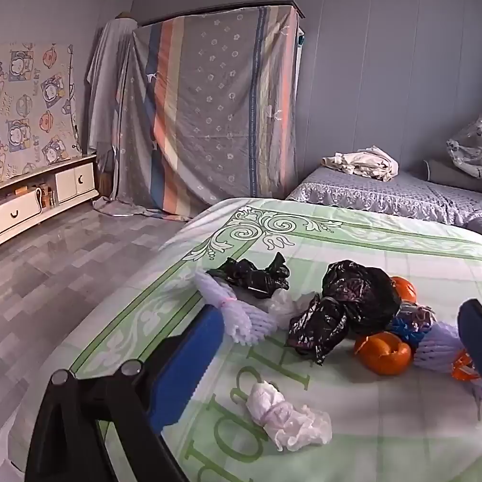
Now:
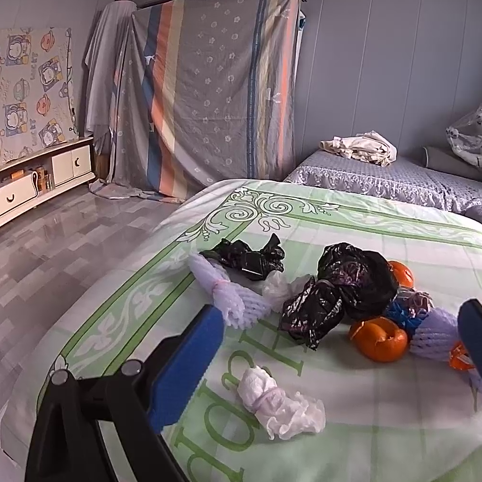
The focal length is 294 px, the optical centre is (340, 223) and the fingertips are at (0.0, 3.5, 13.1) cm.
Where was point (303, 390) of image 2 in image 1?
[310, 403]
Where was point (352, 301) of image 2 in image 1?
[356, 317]
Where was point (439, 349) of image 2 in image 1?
[442, 361]
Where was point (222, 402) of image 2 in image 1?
[231, 415]
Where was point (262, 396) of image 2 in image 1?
[270, 410]
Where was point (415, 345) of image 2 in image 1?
[418, 358]
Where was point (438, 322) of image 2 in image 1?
[441, 335]
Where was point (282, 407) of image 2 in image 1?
[290, 420]
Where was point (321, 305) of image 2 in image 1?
[327, 322]
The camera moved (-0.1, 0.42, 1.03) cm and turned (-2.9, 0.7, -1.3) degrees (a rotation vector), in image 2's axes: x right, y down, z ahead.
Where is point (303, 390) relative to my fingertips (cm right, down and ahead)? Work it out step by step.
In image 1: (310, 403)
Lens distortion: too large to triangulate
Depth by eye: about 25.0 cm
Right of the camera: about -3.6 cm
Down from the camera: about 16.1 cm
Offset = (right, down, depth) - fingertips = (-3.6, 16.1, 25.0) - (0.0, 3.5, 13.1) = (-3.6, 12.6, 11.9) cm
Between the fingers? no
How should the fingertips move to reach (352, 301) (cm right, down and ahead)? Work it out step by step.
In image 1: (356, 317)
Lens distortion: small
Without the rotation = (356, 317) rotated by (2.9, -0.7, 1.3) degrees = (350, 301)
Parallax in x = 350 - 352 = -2 px, too small to triangulate
Depth by eye: about 30.4 cm
Right of the camera = (x - centre x) * depth / focal length = (352 - 340) * 30.4 / 294 = 1.2 cm
Down from the camera = (y - centre y) * depth / focal length = (301 - 223) * 30.4 / 294 = 8.1 cm
Offset = (right, down, depth) - fingertips = (1.2, 8.1, 30.4) - (0.0, 3.5, 13.1) = (1.2, 4.6, 17.3) cm
Between the fingers? no
